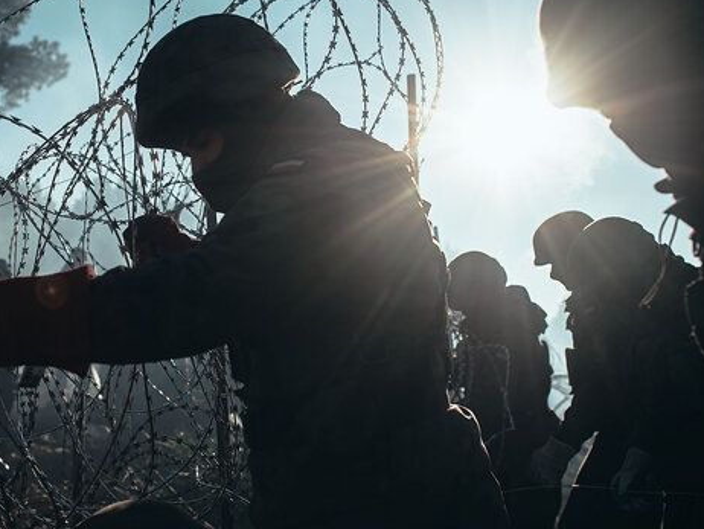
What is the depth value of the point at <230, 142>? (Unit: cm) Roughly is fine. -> It's 145 centimetres away.
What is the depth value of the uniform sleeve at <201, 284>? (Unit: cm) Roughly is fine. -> It's 102 centimetres away.
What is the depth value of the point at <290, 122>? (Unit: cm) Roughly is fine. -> It's 146 centimetres away.
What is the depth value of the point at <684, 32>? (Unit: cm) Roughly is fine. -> It's 133 centimetres away.
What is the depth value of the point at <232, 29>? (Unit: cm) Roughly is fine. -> It's 152 centimetres away.
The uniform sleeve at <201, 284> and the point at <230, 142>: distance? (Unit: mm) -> Around 502 millimetres, point to point.
